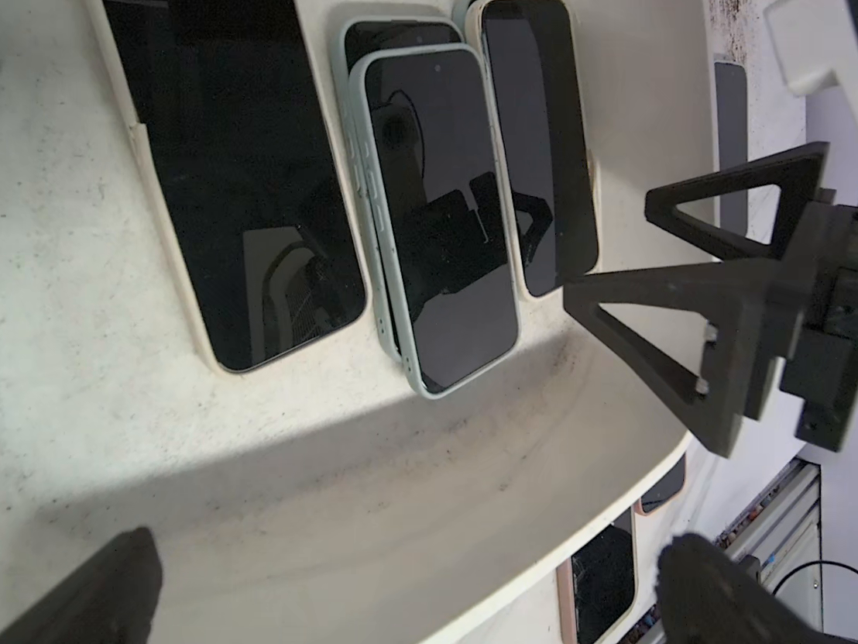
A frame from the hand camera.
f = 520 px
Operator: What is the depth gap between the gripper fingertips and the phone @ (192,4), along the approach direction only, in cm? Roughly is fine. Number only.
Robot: 15
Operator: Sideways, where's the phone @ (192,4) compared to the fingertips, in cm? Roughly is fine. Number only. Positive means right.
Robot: -8
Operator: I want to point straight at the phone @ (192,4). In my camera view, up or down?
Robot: up
